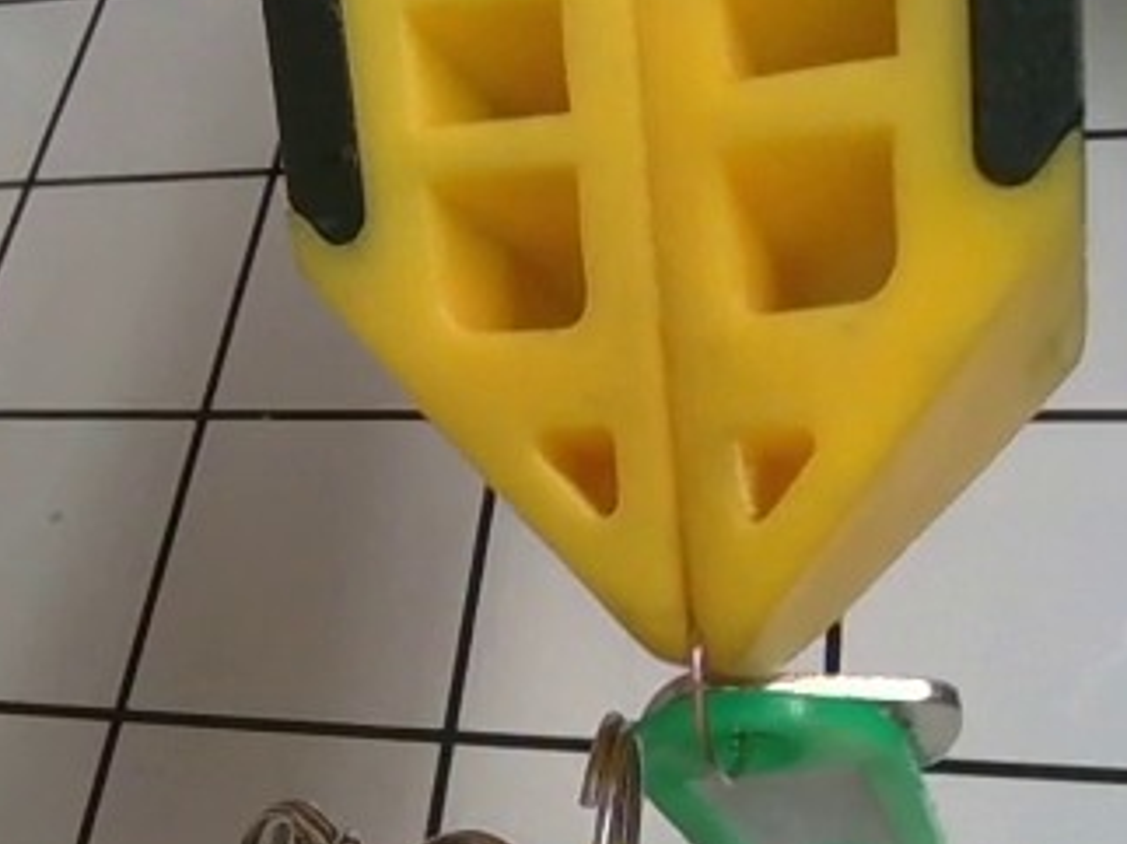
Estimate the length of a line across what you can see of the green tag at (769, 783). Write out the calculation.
True size ≈ 2.1 cm
Edges: (644, 790), (920, 775)
Size in pixels = √((920 - 644)² + (790 - 775)²) = 276 px
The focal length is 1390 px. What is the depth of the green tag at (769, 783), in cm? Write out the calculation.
Depth = focal length · true size / size in pixels = 1390 · 2.1 / 276 = 10.6 cm
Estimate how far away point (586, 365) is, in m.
0.088
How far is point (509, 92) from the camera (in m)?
0.095
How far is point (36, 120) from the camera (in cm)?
53.1
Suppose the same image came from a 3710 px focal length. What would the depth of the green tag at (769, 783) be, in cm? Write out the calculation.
Depth = focal length · true size / size in pixels = 3710 · 2.1 / 276 = 28.2 cm
